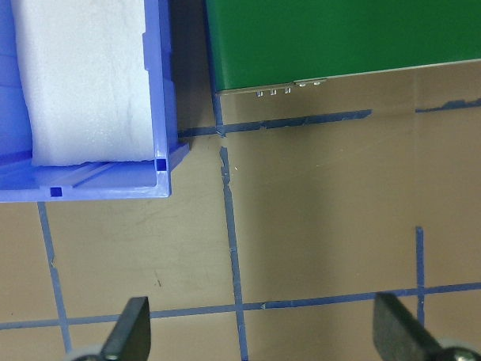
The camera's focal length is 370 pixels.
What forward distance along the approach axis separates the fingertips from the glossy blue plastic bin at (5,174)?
21.5 centimeters.

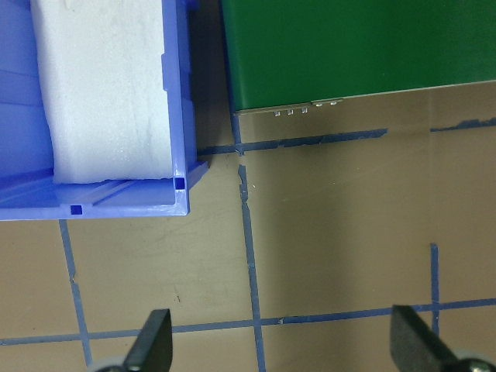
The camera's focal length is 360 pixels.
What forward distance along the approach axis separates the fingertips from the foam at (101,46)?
25.2 centimeters.

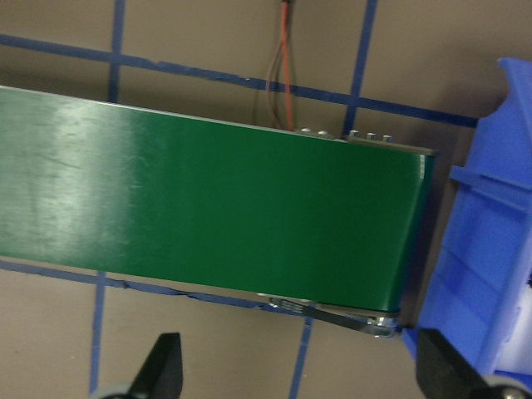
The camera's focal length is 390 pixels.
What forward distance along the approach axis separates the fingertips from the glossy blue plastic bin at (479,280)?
17.5 centimeters.

